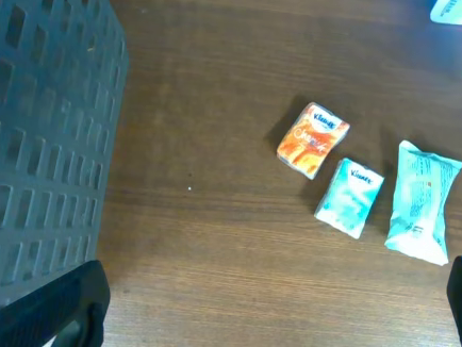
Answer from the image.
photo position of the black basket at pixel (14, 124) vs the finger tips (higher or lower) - higher
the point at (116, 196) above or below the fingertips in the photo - above
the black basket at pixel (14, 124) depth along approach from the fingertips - 136 mm
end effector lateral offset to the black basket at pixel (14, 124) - left: 172 mm
